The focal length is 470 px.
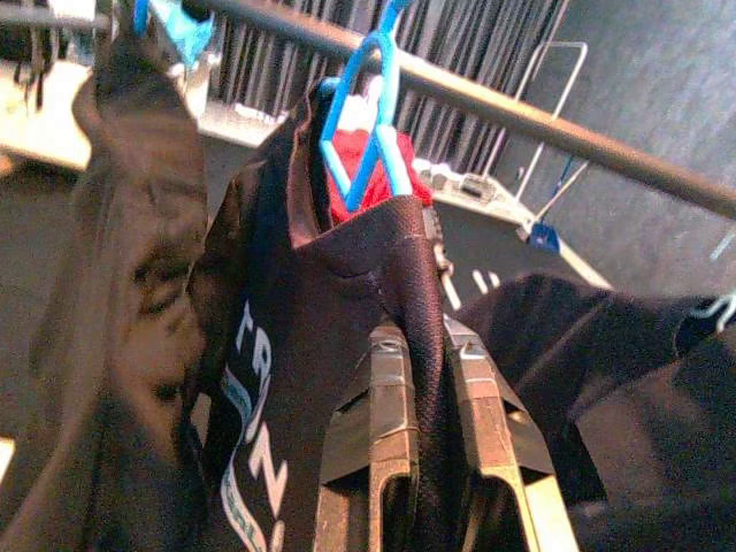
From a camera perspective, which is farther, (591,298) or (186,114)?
(591,298)

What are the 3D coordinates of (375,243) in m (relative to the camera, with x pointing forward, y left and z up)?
(0.120, -0.002, 0.006)

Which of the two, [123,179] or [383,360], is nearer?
[383,360]

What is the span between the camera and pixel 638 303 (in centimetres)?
36.4

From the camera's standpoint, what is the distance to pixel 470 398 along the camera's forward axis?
0.248 ft

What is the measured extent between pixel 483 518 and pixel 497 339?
0.414 meters

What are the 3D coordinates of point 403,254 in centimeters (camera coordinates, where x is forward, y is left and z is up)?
(10.8, -0.8, 0.3)

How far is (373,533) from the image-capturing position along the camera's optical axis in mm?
59

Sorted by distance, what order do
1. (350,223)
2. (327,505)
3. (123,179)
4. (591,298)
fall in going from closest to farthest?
(327,505) < (350,223) < (123,179) < (591,298)

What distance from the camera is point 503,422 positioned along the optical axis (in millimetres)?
72

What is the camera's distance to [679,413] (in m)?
0.322

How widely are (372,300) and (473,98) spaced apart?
23.1cm

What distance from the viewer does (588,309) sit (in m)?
0.399

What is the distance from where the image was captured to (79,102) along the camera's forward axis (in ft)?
0.826

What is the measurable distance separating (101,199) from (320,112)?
5.24 inches

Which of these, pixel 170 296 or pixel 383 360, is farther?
pixel 170 296

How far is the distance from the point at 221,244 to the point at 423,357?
0.208 meters

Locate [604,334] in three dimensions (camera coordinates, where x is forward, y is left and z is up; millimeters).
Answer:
(381, -195, -55)

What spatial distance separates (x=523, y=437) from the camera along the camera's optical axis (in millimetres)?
71

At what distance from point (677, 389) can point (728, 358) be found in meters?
0.038

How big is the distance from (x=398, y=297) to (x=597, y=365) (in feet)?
1.105

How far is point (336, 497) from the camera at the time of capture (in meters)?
0.066

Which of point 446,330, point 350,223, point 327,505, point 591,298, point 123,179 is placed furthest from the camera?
point 591,298
